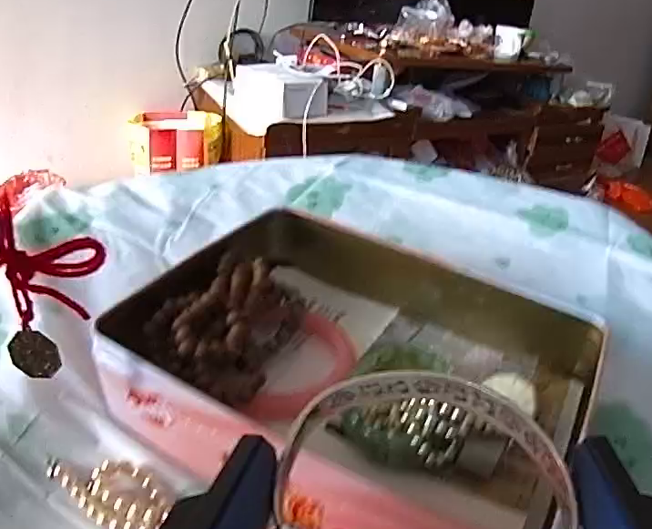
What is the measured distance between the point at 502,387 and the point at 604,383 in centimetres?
8.2

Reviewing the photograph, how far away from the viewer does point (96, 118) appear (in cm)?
144.6

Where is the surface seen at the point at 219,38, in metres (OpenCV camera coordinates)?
(-0.322, -0.646, 1.502)

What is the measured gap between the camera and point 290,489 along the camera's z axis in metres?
0.182

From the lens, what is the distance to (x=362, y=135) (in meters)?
1.361

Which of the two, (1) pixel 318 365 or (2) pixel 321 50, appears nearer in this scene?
(1) pixel 318 365

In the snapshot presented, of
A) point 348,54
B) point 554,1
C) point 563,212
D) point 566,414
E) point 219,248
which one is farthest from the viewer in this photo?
point 554,1

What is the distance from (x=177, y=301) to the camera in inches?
9.85

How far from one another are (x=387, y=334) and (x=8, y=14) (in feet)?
4.627

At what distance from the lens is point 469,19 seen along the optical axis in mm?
1716

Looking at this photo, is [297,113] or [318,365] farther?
[297,113]

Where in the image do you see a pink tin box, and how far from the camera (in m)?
(365,492), 0.163 m

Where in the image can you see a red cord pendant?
(34, 353)

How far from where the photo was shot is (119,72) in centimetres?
141.3

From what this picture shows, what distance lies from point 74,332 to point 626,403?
0.295 meters

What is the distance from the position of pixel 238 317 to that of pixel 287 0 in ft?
4.947

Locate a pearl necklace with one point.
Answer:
(119, 496)

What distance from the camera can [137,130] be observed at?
4.565ft

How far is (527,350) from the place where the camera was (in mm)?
278

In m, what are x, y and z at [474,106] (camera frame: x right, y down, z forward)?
(0.446, -0.492, 1.635)
